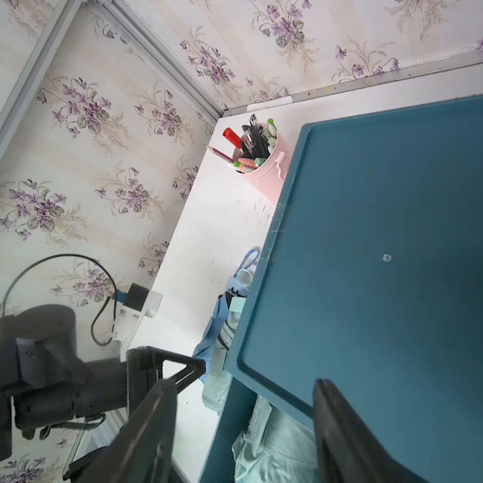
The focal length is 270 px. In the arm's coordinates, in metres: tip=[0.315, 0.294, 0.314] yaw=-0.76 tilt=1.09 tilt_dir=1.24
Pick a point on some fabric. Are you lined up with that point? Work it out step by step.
Fabric: at (274, 450)
Going straight down, the gripper lands at: (330, 394)
Error right in the image ≈ -0.047 m
Error up in the image ≈ -0.031 m
Image right, in the arm's axes = (cos(yaw), sin(yaw)) = (cos(-0.76), sin(-0.76)) = (0.725, -0.689)
Image up, in the arm's axes = (-sin(yaw), cos(yaw)) = (0.689, 0.725)
Move = error right · image right + error up · image up = -0.047 · (0.725, -0.689) + (-0.031) · (0.689, 0.725) = (-0.055, 0.010) m
Goal = tip + move = (0.315, 0.294) + (-0.055, 0.010) = (0.260, 0.304) m
Distance to move = √((-0.055)² + 0.010²) = 0.056 m
Lined up (within 0.02 m)? 0.056 ≥ 0.02, so no
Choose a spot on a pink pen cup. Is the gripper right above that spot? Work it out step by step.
Pink pen cup: at (266, 178)
Going straight down, the gripper lands at: (330, 394)
Error right in the image ≈ -0.126 m
Error up in the image ≈ 0.302 m
Image right, in the arm's axes = (cos(yaw), sin(yaw)) = (cos(-0.76), sin(-0.76)) = (0.725, -0.689)
Image up, in the arm's axes = (-sin(yaw), cos(yaw)) = (0.689, 0.725)
Move = error right · image right + error up · image up = -0.126 · (0.725, -0.689) + 0.302 · (0.689, 0.725) = (0.117, 0.306) m
Goal = tip + move = (0.315, 0.294) + (0.117, 0.306) = (0.432, 0.600) m
Distance to move = √(0.117² + 0.306²) = 0.328 m
Lined up (within 0.02 m)? 0.328 ≥ 0.02, so no
